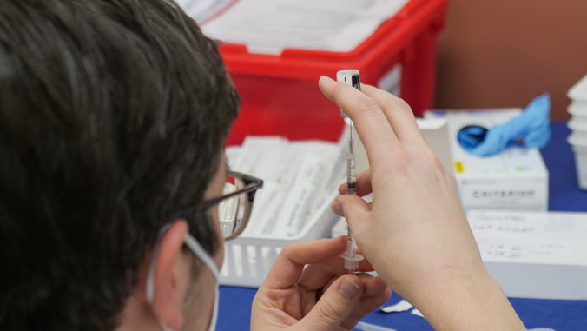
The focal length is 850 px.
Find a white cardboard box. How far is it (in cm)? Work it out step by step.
Location: (497, 170)
Endpoints: (442, 111), (537, 210)
Size in the image = sqrt((537 - 442)**2 + (210 - 111)**2) = 137 px
Physical size ~ 15.0 cm
Depth = focal length * physical size / size in the image = 850 * 15.0 / 137 = 93.1 cm
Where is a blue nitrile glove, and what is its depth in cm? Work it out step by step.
Location: (518, 129)
Endpoints: (471, 153), (550, 110)
Size in the image = sqrt((550 - 471)**2 + (153 - 110)**2) = 90 px
Physical size ~ 10.5 cm
Depth = focal length * physical size / size in the image = 850 * 10.5 / 90 = 99.2 cm
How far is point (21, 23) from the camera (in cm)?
53.9
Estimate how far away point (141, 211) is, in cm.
57.5
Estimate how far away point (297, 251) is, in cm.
74.7
